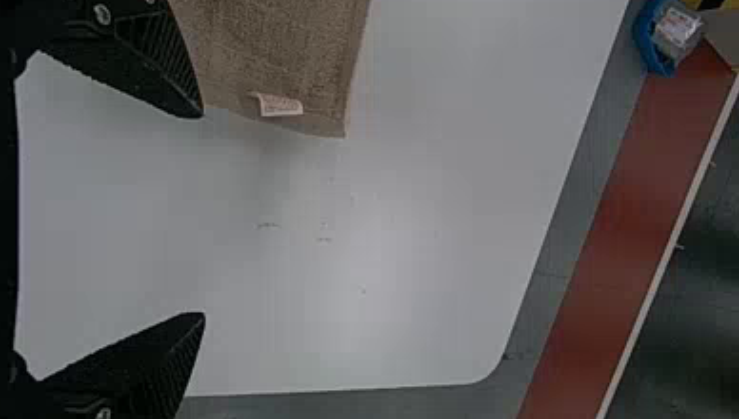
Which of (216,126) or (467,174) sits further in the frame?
(467,174)

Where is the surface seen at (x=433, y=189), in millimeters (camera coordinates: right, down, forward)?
(57, -18, 371)

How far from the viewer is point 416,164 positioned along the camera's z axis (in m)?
0.355

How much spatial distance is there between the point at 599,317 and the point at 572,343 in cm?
22.9

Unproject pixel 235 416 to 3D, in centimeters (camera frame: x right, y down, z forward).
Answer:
(-42.1, 64.6, 127.4)

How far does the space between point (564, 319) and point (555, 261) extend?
1.227ft

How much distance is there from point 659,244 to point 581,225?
0.832 m

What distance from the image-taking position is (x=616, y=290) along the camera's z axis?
2.283 metres

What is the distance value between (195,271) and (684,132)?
2.700 m

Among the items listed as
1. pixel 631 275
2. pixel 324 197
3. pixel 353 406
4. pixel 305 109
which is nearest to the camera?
pixel 305 109

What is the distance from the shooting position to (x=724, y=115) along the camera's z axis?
240.9 centimetres

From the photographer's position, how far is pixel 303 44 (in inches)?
10.97

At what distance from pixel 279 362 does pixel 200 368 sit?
2.40 inches

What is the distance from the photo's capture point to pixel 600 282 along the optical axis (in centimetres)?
218.8

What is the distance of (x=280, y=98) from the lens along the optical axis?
25.9 cm

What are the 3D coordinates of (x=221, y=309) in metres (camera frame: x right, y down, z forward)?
(-0.108, 0.073, 0.300)

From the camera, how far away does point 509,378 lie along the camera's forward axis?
1984 mm

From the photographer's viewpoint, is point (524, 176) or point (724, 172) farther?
point (724, 172)

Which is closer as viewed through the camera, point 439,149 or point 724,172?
point 439,149

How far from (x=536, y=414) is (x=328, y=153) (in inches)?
93.39

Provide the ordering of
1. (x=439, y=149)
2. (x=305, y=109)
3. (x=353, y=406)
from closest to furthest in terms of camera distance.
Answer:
(x=305, y=109) → (x=439, y=149) → (x=353, y=406)

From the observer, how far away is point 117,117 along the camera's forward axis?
0.239 meters

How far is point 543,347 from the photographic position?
6.767ft
